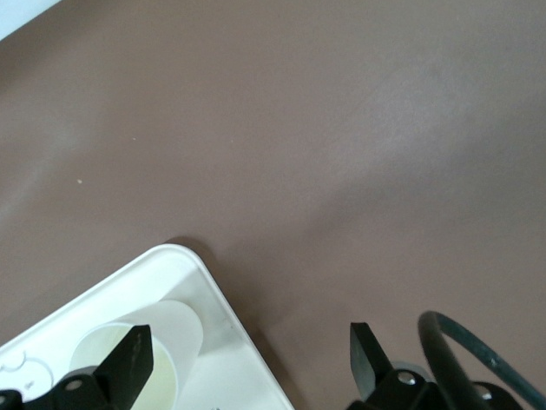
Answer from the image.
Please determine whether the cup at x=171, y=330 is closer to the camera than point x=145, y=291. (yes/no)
Yes

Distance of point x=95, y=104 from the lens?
29.8 cm

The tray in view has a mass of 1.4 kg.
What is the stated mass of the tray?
1.4 kg.

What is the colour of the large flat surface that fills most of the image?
The surface is a greyish brown.

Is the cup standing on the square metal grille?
There is no metal grille beneath the cup; it lies in a smooth, plain tray.

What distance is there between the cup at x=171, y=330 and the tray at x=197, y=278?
5.4 cm

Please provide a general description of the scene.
The view looks onto a largely empty, smooth surface with soft shadows across it. A light-coloured tray holding a cup appears at the lower left, and dark gripper parts with a curved cable are visible along the bottom edge.

